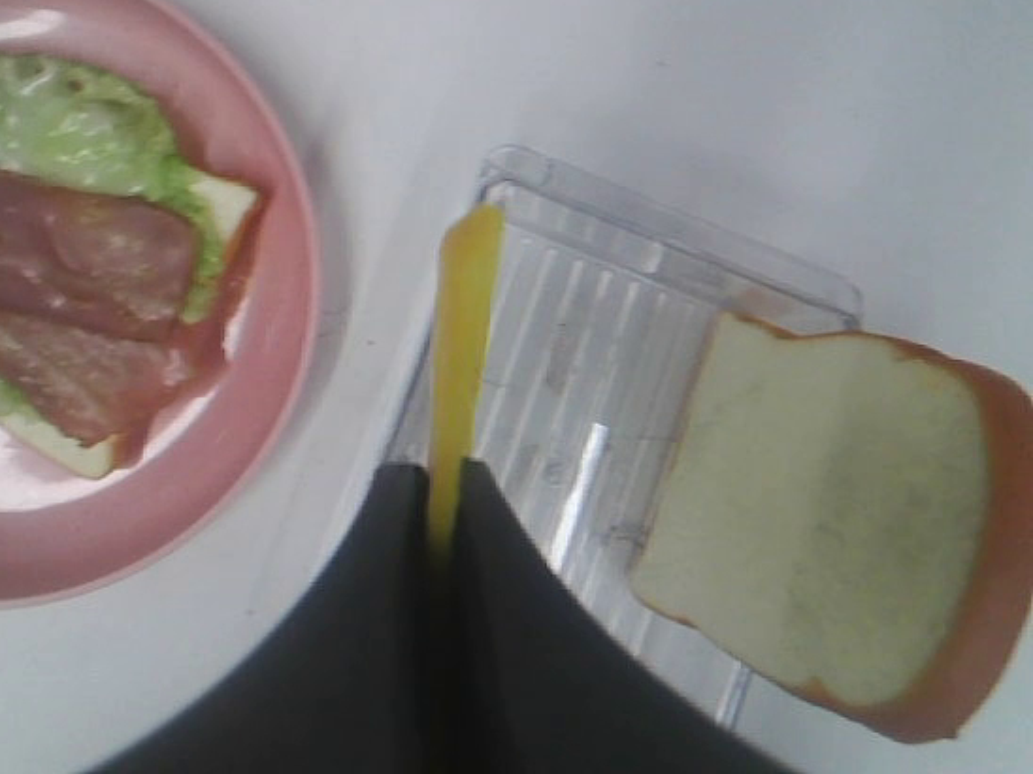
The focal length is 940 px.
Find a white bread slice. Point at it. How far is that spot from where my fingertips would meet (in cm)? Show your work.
Where the fingertips would meet: pixel (431, 533), depth ≈ 12.0 cm
White bread slice: pixel (841, 537), depth ≈ 25.0 cm
Forward = object depth − fingertip depth = 25.0 − 12.0 = 13.0 cm
Right of the fingertips ≈ 10.8 cm
Down from the fingertips ≈ 3.4 cm
Total distance = √(forward² + right² + down²) = √(13.0² + 10.8² + 3.4²) = 17.2 cm
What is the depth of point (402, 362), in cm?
33.7
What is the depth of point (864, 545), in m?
0.242
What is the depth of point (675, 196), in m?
0.351
